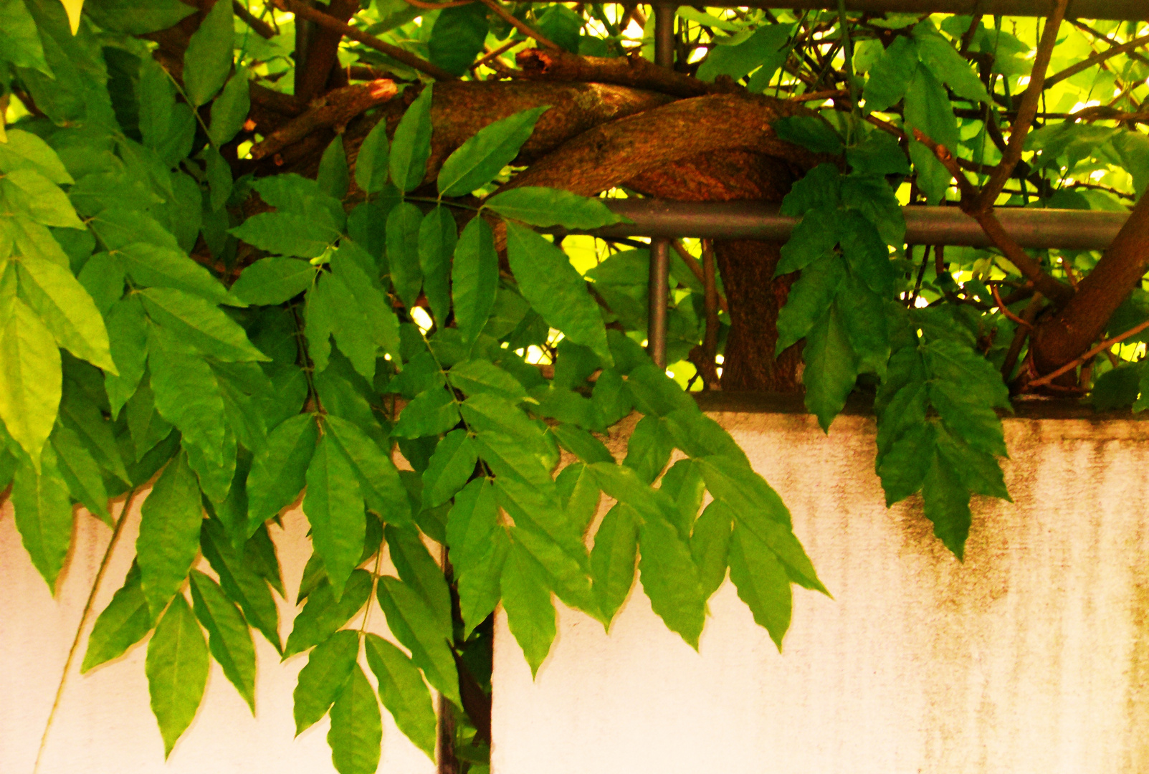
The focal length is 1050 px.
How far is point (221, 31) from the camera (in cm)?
48.9
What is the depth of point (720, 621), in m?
0.595
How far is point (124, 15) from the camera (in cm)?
48.7
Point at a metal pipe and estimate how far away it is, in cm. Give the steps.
Location: (916, 222)
Edges: (594, 231), (1118, 226)
Apparent size = sqrt((1118 - 594)^2 + (231 - 226)^2) = 524 px
True size ≈ 29.2 cm
Depth = focal length * true size / apparent size = 1050 * 29.2 / 524 = 58.5 cm
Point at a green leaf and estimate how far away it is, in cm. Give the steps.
Location: (335, 512)
Edges: (327, 436), (341, 594)
Apparent size = sqrt((341 - 327)^2 + (594 - 436)^2) = 159 px
True size ≈ 6.7 cm
Depth = focal length * true size / apparent size = 1050 * 6.7 / 159 = 44.2 cm
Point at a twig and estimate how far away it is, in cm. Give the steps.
Location: (83, 623)
Edges: (32, 772), (133, 489)
Apparent size = sqrt((133 - 32)^2 + (772 - 489)^2) = 300 px
True size ≈ 14.0 cm
Depth = focal length * true size / apparent size = 1050 * 14.0 / 300 = 49.0 cm
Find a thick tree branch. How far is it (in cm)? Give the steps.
Location: (613, 74)
Edges: (515, 57), (745, 89)
Apparent size = sqrt((745 - 515)^2 + (89 - 57)^2) = 232 px
True size ≈ 12.6 cm
Depth = focal length * true size / apparent size = 1050 * 12.6 / 232 = 57.0 cm
